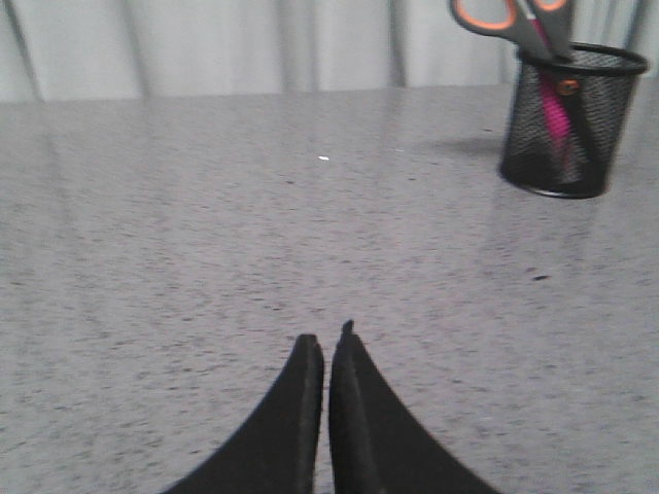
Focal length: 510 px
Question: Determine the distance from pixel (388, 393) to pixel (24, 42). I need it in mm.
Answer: 552 mm

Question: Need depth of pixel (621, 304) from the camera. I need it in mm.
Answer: 273 mm

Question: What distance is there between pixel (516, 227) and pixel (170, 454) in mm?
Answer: 251 mm

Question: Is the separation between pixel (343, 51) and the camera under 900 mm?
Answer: yes

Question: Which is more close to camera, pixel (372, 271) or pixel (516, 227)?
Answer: pixel (372, 271)

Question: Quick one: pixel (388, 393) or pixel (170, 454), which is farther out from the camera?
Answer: pixel (170, 454)

